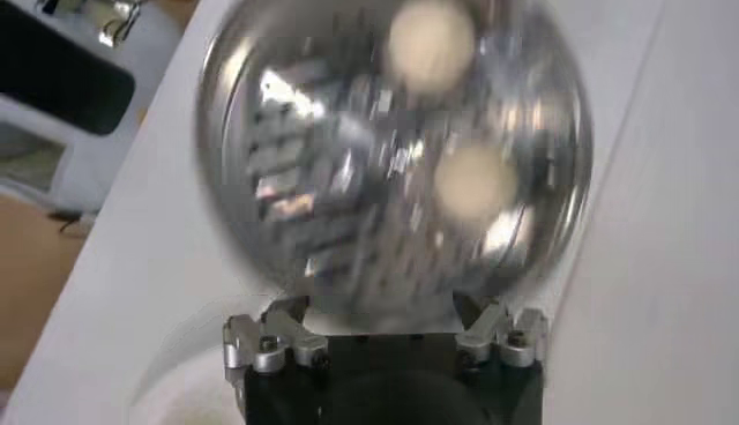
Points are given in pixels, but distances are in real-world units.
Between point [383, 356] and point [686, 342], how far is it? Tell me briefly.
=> Straight-line distance, point [686, 342] to point [383, 356]: 63.4 centimetres.
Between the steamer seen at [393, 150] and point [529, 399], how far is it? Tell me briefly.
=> Straight-line distance, point [529, 399] to the steamer seen at [393, 150]: 23.8 centimetres.
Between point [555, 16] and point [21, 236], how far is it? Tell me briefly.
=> Straight-line distance, point [21, 236] to point [555, 16]: 141.6 centimetres.
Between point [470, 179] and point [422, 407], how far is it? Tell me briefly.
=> Straight-line distance, point [422, 407] to point [470, 179]: 22.2 centimetres.
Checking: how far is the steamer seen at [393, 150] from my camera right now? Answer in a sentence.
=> From the viewpoint of this photo, the steamer seen at [393, 150] is 33.3 centimetres away.
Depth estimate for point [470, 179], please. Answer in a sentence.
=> Point [470, 179] is at a depth of 31.3 centimetres.
